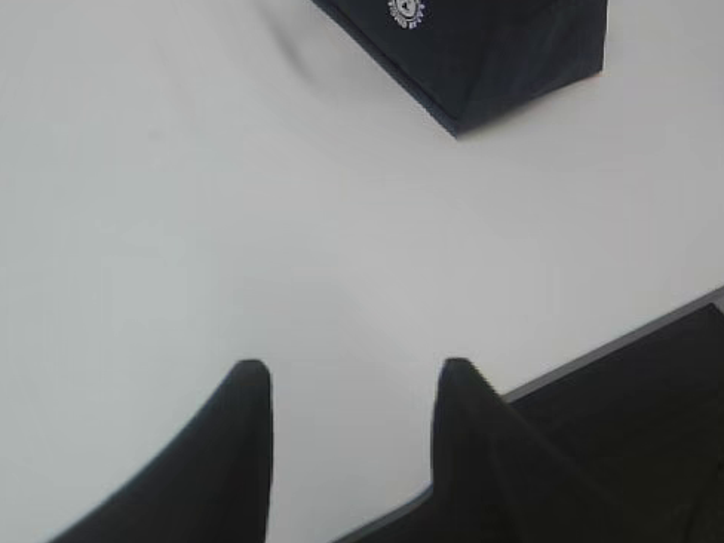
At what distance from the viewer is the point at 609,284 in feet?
1.33

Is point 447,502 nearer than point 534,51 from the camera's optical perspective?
Yes

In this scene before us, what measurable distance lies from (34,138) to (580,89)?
0.37 metres

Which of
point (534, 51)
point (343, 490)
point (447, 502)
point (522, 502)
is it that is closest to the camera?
point (522, 502)

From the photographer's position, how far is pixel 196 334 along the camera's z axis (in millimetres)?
398

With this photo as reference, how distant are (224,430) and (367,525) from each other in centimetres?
26.5

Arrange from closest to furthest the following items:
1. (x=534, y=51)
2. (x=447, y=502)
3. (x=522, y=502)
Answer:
(x=522, y=502)
(x=447, y=502)
(x=534, y=51)

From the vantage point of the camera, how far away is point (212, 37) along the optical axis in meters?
0.54

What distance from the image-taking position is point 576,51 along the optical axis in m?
0.45

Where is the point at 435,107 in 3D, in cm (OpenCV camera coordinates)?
(4.8, -10.7, 47.2)

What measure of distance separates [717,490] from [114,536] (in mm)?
1220

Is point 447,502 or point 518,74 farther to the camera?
point 518,74

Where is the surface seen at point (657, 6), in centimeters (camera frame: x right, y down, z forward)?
(21.6, -19.3, 53.2)

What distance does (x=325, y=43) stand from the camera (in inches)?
20.77

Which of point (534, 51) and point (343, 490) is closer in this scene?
point (343, 490)

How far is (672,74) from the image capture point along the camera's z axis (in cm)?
49.2

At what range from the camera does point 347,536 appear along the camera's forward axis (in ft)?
1.12

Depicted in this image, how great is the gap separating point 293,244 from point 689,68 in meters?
0.29

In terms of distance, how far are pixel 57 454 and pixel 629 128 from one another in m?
0.38

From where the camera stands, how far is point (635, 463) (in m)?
1.15

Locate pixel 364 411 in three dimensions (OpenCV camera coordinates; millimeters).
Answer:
(1, 70, 370)

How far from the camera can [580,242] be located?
42.1 centimetres

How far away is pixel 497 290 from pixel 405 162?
107 mm
